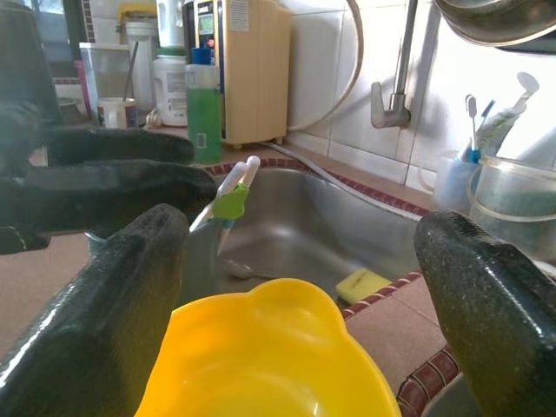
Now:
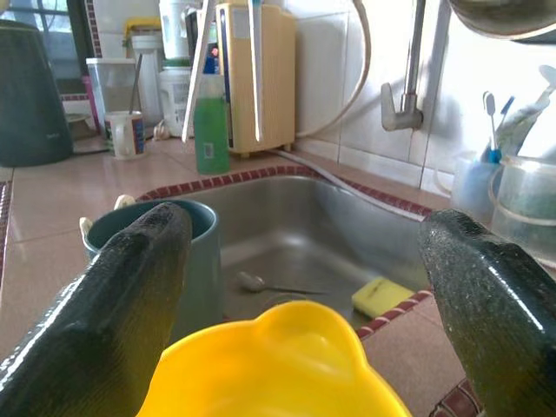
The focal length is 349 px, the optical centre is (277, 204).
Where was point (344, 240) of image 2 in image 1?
[330, 232]
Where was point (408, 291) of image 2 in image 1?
[389, 281]
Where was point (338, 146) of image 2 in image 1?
[328, 141]
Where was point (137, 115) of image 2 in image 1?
[131, 103]
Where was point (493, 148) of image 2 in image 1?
[473, 149]
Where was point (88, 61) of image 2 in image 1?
[81, 45]
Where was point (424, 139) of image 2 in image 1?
[410, 137]
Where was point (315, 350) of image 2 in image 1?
[301, 322]
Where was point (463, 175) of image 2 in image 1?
[445, 173]
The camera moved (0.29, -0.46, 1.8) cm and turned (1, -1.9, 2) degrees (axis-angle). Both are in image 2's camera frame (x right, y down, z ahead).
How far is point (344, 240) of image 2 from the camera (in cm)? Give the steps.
In image 1: (330, 232)
Lens distortion: small
With the camera's turn undone = (330, 232) rotated by (-1, 1.9, -2) degrees = (343, 236)
Parallax in y = 236 - 240 = -4 px, too small to triangulate
Depth by eye ≈ 61.7 cm
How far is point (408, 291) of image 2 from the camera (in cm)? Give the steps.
In image 1: (389, 281)
Lens distortion: small
With the camera's turn undone = (389, 281) rotated by (-1, 1.9, -2) degrees = (405, 284)
Parallax in y = 284 - 291 = -7 px, too small to triangulate
Depth by eye ≈ 51.2 cm
